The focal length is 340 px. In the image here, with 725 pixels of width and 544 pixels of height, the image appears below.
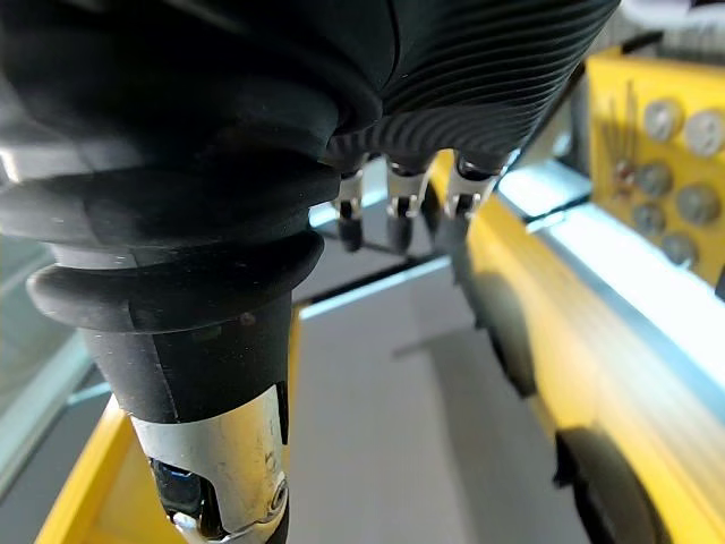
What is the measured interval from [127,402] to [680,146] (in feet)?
3.308

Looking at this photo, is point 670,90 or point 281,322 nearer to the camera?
point 281,322

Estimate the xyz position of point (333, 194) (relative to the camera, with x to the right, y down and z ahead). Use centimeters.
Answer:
(-0.5, -2.0, 7.5)

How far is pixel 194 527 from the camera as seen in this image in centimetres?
8.2

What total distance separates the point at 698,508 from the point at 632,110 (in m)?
0.879

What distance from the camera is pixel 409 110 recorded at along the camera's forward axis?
9.2 cm

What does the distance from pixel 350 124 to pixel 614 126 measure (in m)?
1.075

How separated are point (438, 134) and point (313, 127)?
5.5 cm

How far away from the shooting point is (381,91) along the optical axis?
0.077 meters

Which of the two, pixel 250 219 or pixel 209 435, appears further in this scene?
pixel 209 435

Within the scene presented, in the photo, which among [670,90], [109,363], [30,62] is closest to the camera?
[30,62]

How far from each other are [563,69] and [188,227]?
3.69 inches

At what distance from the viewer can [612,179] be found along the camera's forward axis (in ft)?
3.010

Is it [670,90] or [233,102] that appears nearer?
[233,102]

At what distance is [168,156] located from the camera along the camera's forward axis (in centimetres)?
5.0

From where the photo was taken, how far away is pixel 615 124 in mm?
848

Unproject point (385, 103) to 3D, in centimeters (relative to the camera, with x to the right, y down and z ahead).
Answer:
(0.8, -4.8, 8.9)

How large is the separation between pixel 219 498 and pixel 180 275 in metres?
0.061

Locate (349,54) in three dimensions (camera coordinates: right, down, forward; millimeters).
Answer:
(-1, -41, 61)

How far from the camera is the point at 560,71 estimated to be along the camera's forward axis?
0.084 meters

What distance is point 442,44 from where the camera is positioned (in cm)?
7.1

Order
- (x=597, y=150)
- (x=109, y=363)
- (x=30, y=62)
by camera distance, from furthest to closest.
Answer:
(x=597, y=150), (x=109, y=363), (x=30, y=62)

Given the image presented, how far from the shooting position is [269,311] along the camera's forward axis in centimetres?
7.1
